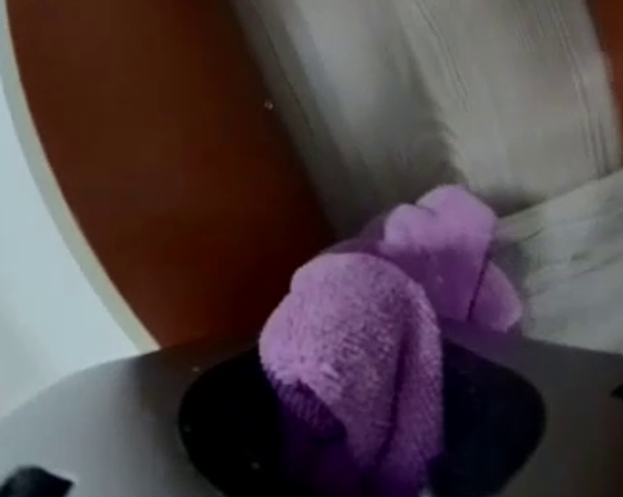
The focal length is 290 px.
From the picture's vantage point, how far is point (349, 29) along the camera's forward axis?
12.8cm

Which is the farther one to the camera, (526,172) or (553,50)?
(526,172)

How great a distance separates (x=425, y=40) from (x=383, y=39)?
0.024 meters

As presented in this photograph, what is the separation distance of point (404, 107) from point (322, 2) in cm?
7.9

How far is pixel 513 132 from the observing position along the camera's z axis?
0.135 metres

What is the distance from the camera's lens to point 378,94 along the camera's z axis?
14.4cm

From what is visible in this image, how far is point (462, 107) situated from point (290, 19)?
0.114m

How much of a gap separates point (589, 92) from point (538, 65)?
39 millimetres

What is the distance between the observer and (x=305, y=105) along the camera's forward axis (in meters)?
0.158

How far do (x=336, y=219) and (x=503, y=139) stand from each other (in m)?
0.120

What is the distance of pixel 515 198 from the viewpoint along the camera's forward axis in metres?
0.156

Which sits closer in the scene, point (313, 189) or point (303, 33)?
point (303, 33)

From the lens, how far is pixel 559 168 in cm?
13.7

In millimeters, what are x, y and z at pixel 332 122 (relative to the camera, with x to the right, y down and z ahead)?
(12, -75, 160)

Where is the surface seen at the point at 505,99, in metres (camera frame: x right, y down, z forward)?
(0.111, -0.079, 0.126)

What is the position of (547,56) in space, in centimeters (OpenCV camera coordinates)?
(13.3, -9.9, 10.5)

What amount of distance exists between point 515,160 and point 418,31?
9.7 centimetres

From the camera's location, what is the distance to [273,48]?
14.2cm

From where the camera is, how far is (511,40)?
10.7 centimetres

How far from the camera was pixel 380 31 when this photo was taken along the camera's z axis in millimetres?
125
